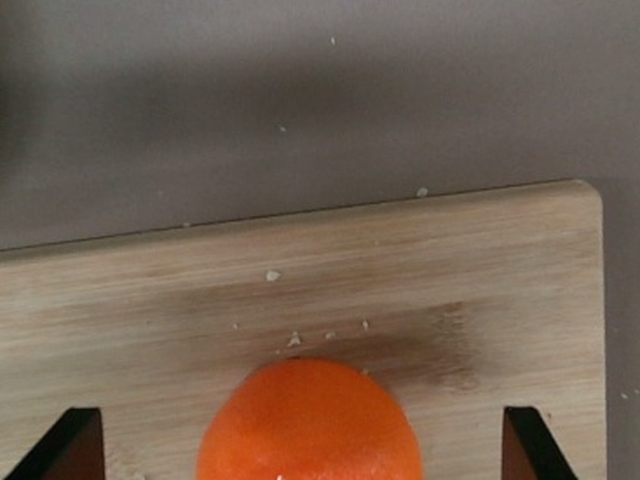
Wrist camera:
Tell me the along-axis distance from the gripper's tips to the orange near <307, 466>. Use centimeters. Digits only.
2.2
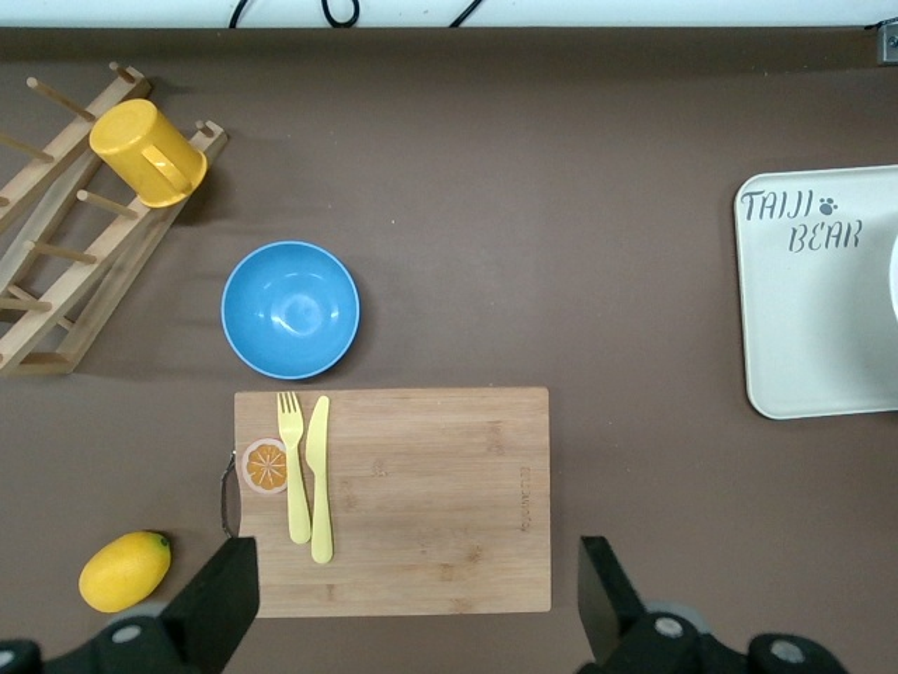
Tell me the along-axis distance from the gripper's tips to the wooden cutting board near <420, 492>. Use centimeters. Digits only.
39.5
